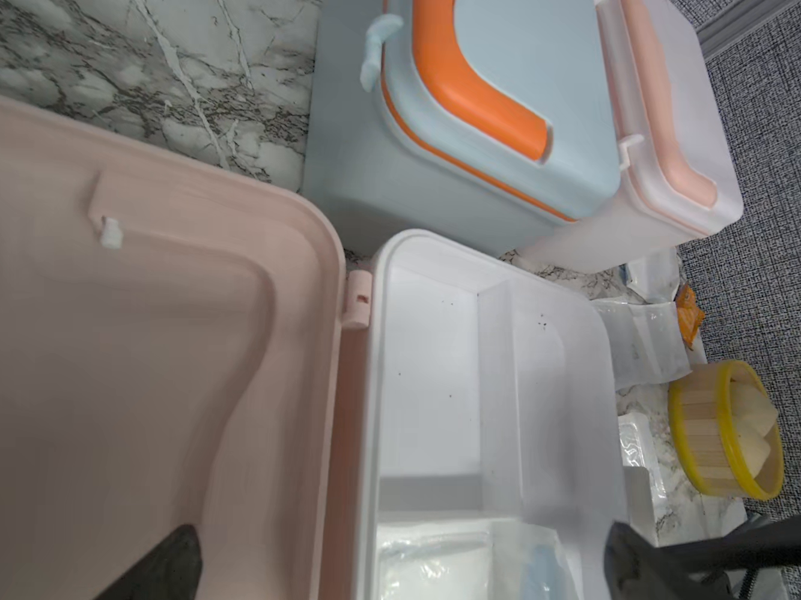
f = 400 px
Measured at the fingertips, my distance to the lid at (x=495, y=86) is eighteen centimetres.
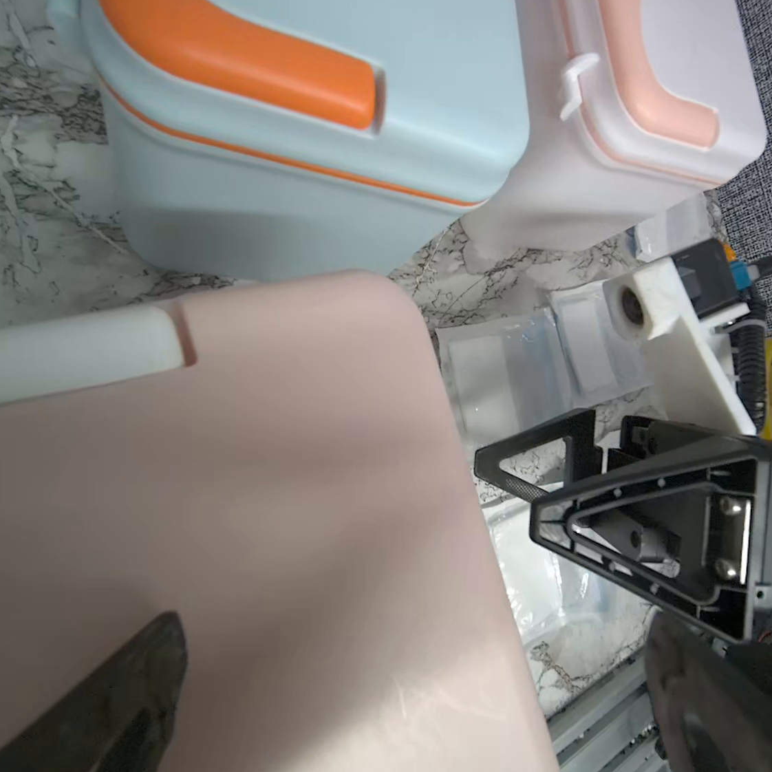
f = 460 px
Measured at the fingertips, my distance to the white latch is twenty-six centimetres.
